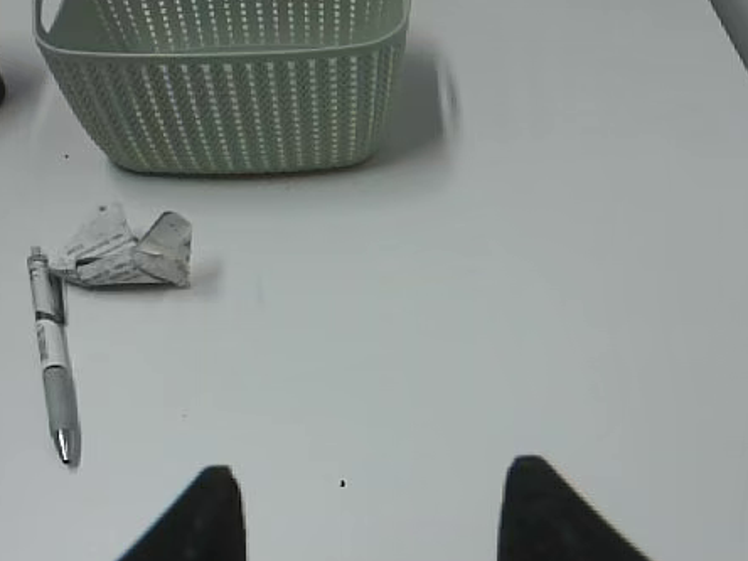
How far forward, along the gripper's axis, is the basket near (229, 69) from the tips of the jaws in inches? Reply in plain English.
That'd be 14.0 in.
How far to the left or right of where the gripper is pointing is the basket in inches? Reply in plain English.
2.7 in to the left to line up with the basket.
